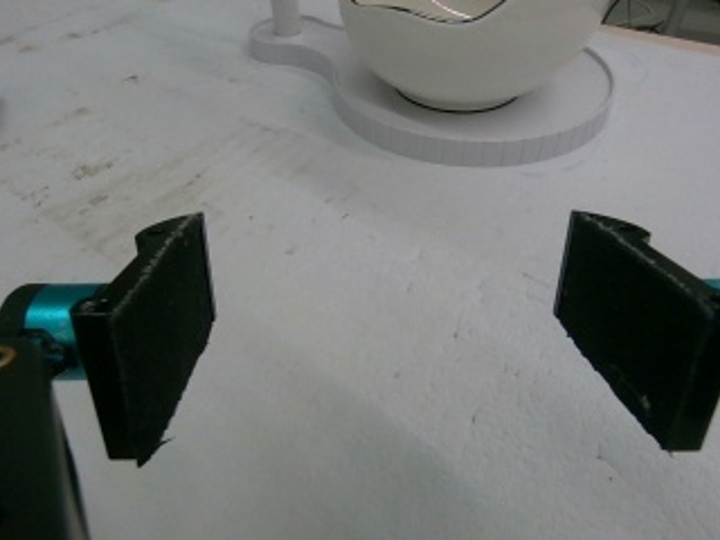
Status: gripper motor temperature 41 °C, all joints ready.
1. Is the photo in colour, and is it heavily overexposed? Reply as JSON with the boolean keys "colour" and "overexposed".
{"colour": true, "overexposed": false}
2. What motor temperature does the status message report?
The status message reports a gripper motor temperature of 41 °C.
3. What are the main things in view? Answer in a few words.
White bowl, pale stand, gripper fingers, white surface
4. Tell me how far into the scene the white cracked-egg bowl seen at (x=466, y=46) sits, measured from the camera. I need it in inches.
The depth is 8.5 inches.
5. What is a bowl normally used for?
A bowl is normally used for holding food or liquids.
